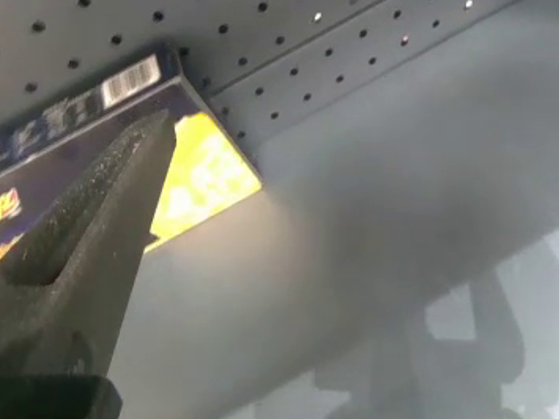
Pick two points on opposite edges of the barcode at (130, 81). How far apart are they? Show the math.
True span ≈ 3.2 cm
Edges: (102, 97), (157, 67)
Apparent span = √((157 − 102)² + (97 − 67)²) = 63 px
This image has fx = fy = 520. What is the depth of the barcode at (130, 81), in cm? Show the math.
Distance from the camera = focal length × true span ÷ apparent span = 520 × 3.2 ÷ 63 = 26.4 cm
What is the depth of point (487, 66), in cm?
34.2
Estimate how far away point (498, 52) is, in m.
0.35
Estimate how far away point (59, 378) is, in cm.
6.6
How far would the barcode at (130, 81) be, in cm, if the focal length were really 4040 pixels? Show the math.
Distance from the camera = focal length × true span ÷ apparent span = 4040 × 3.2 ÷ 63 = 205.2 cm
